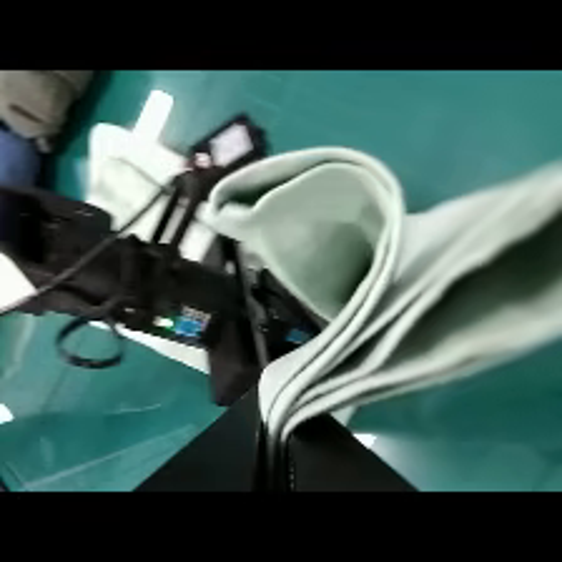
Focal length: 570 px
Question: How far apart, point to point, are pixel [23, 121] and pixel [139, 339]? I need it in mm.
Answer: Close to 269 mm.

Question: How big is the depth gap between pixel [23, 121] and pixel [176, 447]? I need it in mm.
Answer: My estimate is 90 mm.

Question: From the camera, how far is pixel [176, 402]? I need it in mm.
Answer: Pixel [176, 402] sits about 524 mm away.

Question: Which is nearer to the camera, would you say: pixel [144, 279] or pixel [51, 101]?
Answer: Pixel [144, 279] is closer to the camera.

